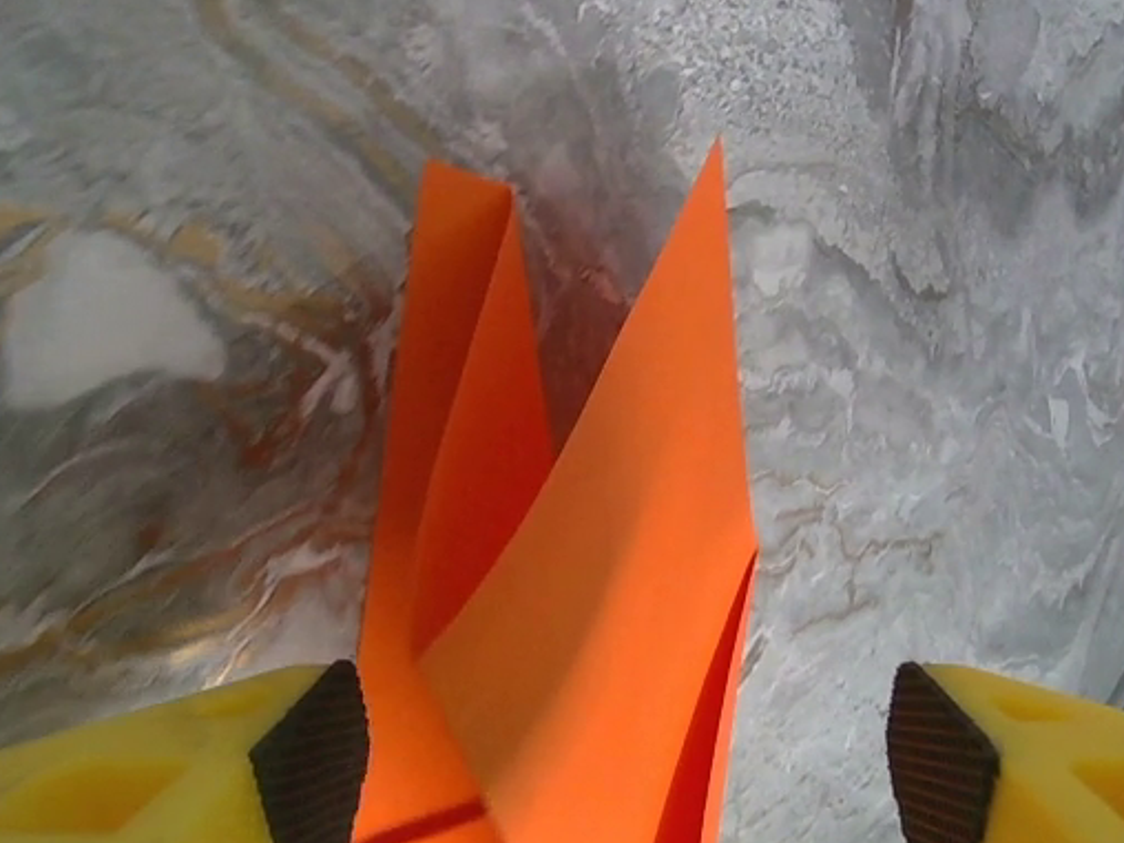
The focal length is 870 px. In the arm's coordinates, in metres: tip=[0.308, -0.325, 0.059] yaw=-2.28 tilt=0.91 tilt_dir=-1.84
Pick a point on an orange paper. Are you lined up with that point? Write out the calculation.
Orange paper: pixel (556, 605)
Going straight down, the gripper lands at: (391, 614)
Error right in the picture ≈ 0.025 m
Error up in the picture ≈ -0.003 m
Picture right, in the arm's axes = (cos(yaw), sin(yaw)) = (cos(-2.28), sin(-2.28)) = (-0.651, -0.759)
Picture up, in the arm's axes = (-sin(yaw), cos(yaw)) = (0.759, -0.651)
Move = error right × picture right + error up × picture up = 0.025 × (-0.651, -0.759) + (-0.003) × (0.759, -0.651) = (-0.019, -0.017) m
New position = tip + move = (0.308, -0.325) + (-0.019, -0.017) = (0.289, -0.342) m
Length of the move = √((-0.019)² + (-0.017)²) = 0.025 m
Lined up (within 0.02 m)? 0.025 ≥ 0.02, so no
